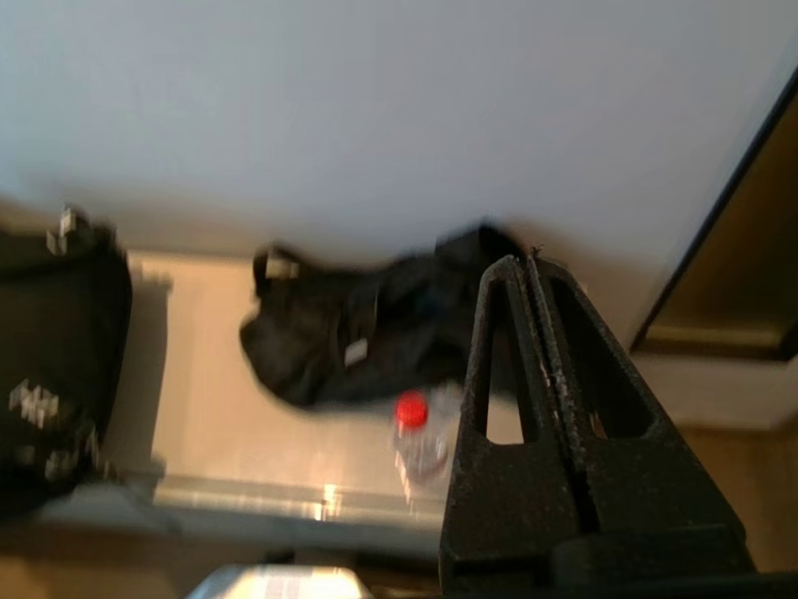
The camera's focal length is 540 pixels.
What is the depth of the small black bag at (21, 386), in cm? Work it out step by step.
Real span ≈ 32.2 cm
Endpoints: (21, 235), (21, 513)
Apparent span = 513 - 235 = 278 px
Depth = focal length · real span / apparent span = 540 · 32.2 / 278 = 62.5 cm
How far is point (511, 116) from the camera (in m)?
0.576
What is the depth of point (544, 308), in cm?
10.6
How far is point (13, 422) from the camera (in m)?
0.547
